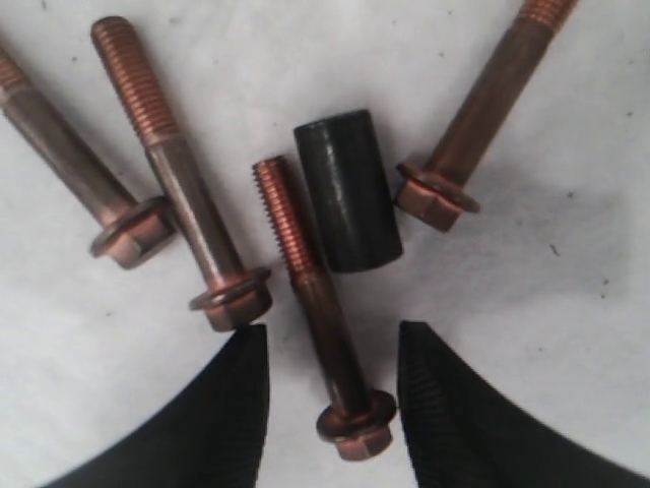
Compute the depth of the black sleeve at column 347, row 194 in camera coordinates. 0.108 m
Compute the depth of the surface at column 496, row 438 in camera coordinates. 0.070 m
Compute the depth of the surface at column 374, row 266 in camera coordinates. 0.111 m
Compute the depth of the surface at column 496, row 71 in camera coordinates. 0.111 m
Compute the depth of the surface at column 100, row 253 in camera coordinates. 0.111 m
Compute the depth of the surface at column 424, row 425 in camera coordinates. 0.094 m
